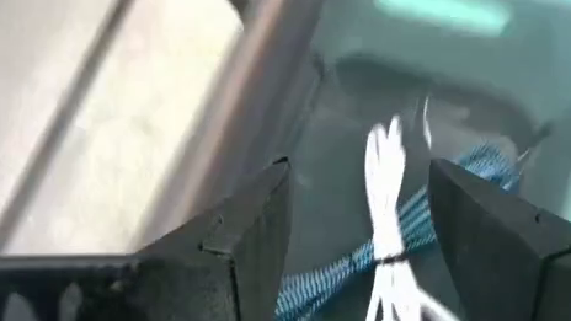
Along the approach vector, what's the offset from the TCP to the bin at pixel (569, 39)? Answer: Still 11.4 cm.
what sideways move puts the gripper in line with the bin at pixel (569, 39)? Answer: Approximately 11.9 cm to the right.
